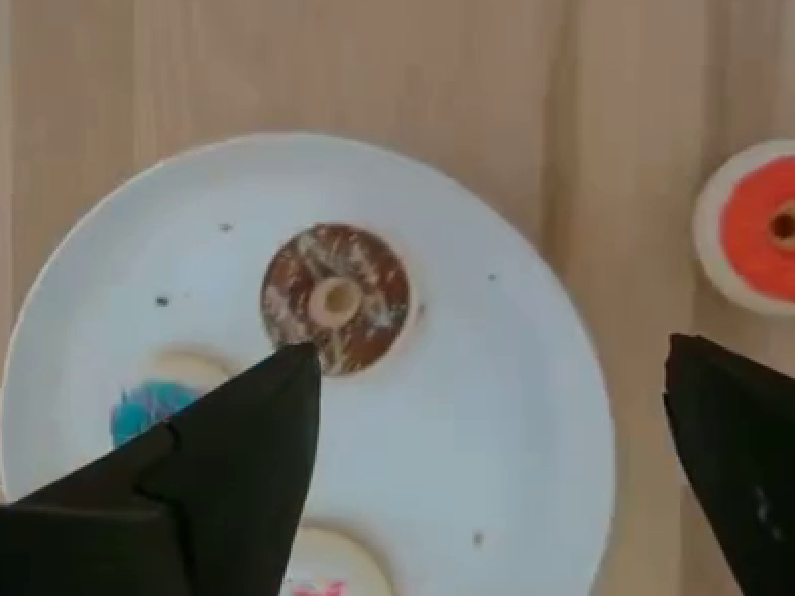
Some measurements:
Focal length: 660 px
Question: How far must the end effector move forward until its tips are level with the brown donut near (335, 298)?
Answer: 8.2 cm.

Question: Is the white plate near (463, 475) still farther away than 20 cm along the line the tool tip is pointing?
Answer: No.

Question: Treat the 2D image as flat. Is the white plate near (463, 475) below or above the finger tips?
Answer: Below.

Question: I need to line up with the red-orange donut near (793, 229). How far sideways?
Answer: Right: 9.2 cm.

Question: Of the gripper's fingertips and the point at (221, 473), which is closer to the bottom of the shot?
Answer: The point at (221, 473).

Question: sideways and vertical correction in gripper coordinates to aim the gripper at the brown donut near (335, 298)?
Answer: Left: 3.8 cm, down: 2.7 cm.

